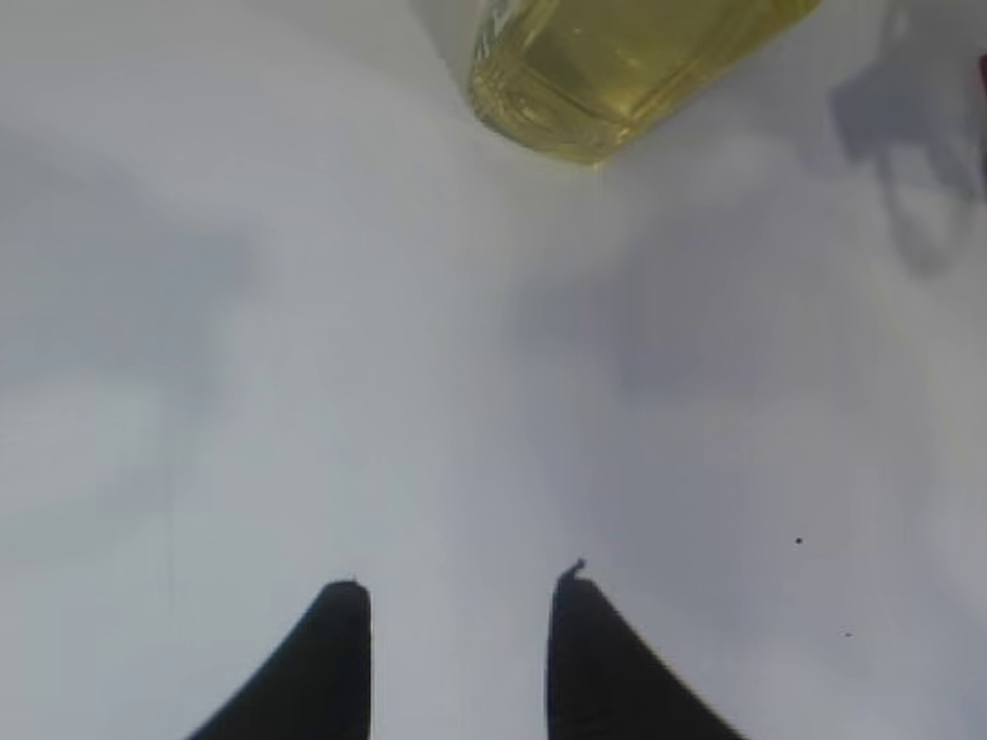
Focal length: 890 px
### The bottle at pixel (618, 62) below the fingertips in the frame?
No.

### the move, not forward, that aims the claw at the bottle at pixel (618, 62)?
Right 0.046 m, up 0.072 m.

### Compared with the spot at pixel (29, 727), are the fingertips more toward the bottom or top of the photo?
Top.

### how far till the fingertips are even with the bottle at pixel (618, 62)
Approx. 0.173 m.

